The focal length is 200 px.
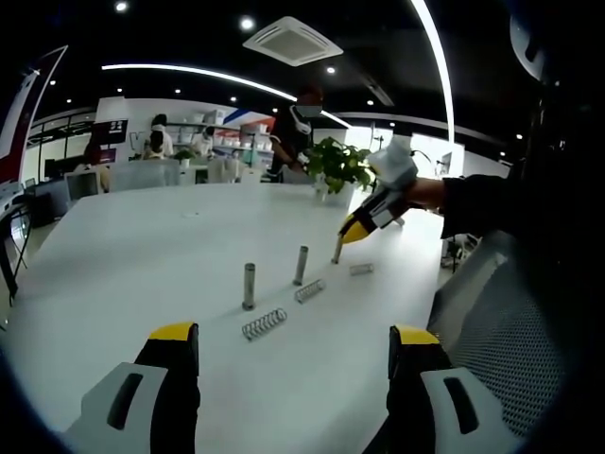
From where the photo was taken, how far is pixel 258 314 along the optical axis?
0.704ft

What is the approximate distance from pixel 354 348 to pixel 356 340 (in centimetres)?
1.4

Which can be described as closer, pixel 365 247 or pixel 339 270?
pixel 339 270

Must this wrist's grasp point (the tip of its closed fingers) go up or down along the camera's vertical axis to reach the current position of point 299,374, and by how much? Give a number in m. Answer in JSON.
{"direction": "down", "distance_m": 0.066}

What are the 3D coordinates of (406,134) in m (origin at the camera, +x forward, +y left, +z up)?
(4.171, -2.782, 2.550)

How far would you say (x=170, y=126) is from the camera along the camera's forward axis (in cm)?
373.6

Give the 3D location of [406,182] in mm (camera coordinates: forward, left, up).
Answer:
(287, -177, 84)

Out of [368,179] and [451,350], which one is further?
[368,179]

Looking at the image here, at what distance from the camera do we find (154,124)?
5.820 feet

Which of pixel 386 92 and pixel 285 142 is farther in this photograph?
pixel 386 92

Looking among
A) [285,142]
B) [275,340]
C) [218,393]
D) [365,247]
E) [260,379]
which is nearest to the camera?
[218,393]

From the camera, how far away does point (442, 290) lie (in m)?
0.288

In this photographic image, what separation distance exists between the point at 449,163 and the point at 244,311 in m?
3.174

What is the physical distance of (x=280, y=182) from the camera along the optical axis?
5.553 feet

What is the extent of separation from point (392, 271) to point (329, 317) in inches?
8.01

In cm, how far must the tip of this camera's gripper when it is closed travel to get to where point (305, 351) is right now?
8.1

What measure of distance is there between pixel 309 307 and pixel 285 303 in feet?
0.104

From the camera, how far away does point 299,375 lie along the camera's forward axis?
0.143m

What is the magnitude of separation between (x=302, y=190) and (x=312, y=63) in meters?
3.397

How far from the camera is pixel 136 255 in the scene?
0.264 metres

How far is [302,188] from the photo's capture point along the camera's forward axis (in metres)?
1.434

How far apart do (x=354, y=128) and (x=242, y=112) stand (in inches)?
130.55

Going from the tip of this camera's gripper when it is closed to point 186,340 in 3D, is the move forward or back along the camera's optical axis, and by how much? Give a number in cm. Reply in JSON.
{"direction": "back", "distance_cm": 4.2}

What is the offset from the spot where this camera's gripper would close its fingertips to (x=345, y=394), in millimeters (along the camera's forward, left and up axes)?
(10, -36, -79)

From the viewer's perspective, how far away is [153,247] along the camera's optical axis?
1.004 ft

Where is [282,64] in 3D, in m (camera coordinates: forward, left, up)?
(2.978, 0.348, 3.422)

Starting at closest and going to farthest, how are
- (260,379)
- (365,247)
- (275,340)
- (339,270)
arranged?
(260,379), (275,340), (339,270), (365,247)
